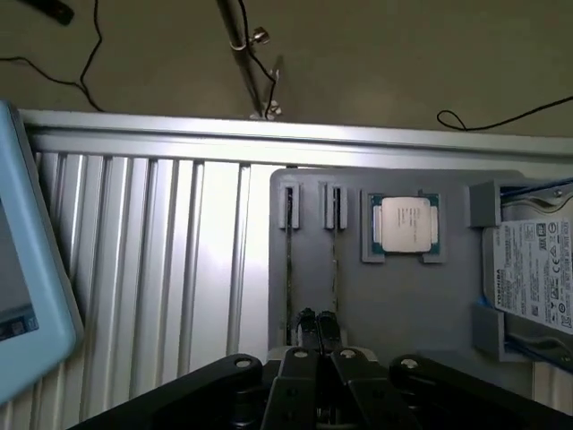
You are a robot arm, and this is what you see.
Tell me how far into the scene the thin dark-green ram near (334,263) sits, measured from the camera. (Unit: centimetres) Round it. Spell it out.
twenty-eight centimetres
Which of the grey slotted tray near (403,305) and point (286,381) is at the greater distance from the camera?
the grey slotted tray near (403,305)
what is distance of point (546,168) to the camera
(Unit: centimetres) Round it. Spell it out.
twenty-nine centimetres
